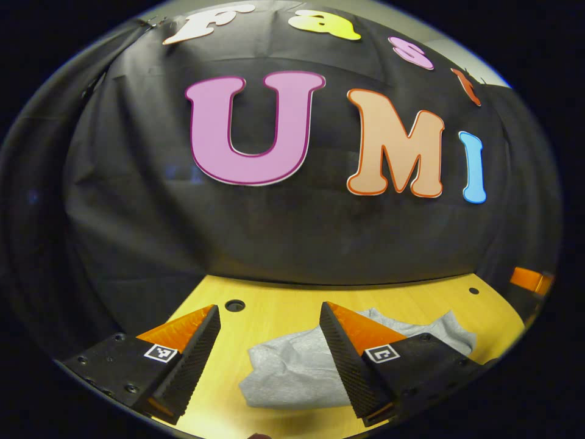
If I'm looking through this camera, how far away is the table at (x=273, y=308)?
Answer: 44.9 cm.
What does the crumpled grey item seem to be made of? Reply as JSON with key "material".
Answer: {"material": "fabric"}
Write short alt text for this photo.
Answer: A two-fingered gripper faces a table with a crumpled grey item, in front of a black backdrop with colourful letters.
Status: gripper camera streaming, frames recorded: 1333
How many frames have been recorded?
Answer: The status says 1333 frames have been recorded.
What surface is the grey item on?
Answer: It is lying on a light yellow, wood-look table.
